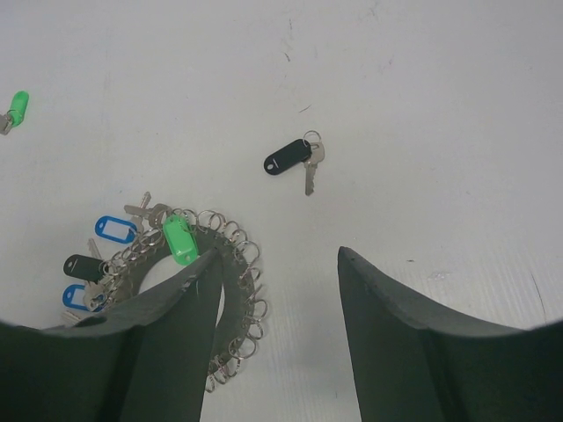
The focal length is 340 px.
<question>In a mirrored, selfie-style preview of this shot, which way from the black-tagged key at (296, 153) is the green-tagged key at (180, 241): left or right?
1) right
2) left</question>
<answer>1</answer>
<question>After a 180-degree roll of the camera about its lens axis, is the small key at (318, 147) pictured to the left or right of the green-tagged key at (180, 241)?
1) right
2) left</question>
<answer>2</answer>
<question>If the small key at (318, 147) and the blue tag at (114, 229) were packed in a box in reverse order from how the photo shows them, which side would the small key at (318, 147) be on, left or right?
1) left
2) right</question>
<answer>1</answer>
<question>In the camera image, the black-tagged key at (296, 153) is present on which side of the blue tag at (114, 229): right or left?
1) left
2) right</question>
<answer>2</answer>
